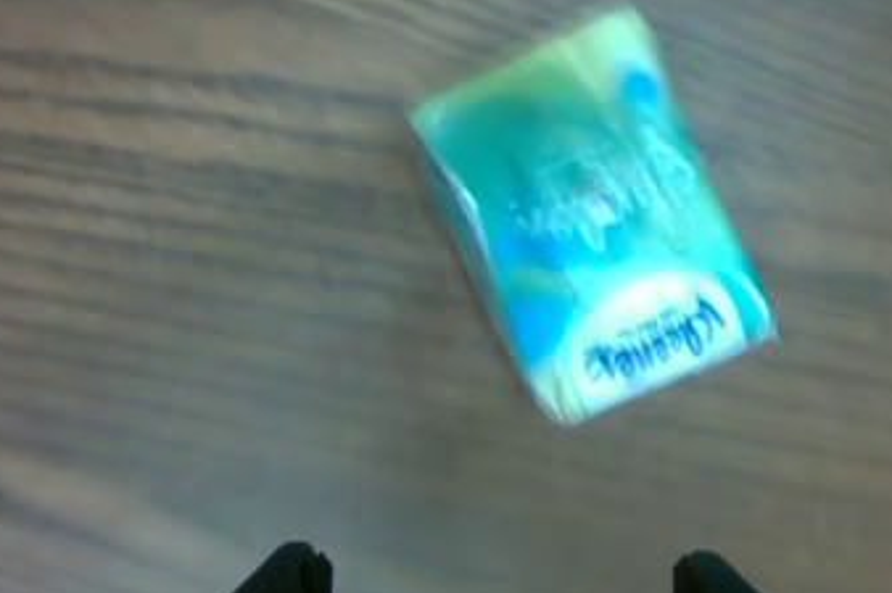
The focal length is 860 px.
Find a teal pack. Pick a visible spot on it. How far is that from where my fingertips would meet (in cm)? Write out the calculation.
Where the fingertips would meet: at (521, 592), depth ≈ 9.5 cm
Teal pack: at (616, 280), depth ≈ 16.7 cm
Forward = object depth - fingertip depth = 16.7 - 9.5 = 7.2 cm
Right of the fingertips ≈ 1.8 cm
Down from the fingertips ≈ -3.4 cm
Distance = √(forward² + right² + down²) = √(7.2² + 1.8² + (-3.4)²) = 8.2 cm
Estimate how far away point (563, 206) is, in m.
0.166
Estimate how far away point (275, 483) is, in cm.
19.9
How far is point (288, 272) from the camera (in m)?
0.197
